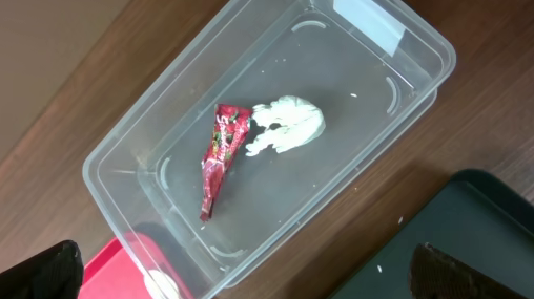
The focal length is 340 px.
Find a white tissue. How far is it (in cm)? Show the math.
Position in the image: (291, 112)
Opposite edges: (273, 102), (289, 148)
Span in the image = √((289 − 273)² + (148 − 102)²) = 49 px
Real span ≈ 5.2 cm
Depth = focal length × real span / span in the image = 340 × 5.2 / 49 = 36.1 cm
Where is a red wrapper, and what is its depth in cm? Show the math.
Position in the image: (232, 116)
Opposite edges: (206, 220), (236, 105)
Span in the image = √((236 − 206)² + (220 − 105)²) = 119 px
Real span ≈ 13.6 cm
Depth = focal length × real span / span in the image = 340 × 13.6 / 119 = 38.9 cm
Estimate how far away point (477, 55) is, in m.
0.340
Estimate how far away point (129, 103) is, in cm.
46.5
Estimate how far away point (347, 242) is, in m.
0.354
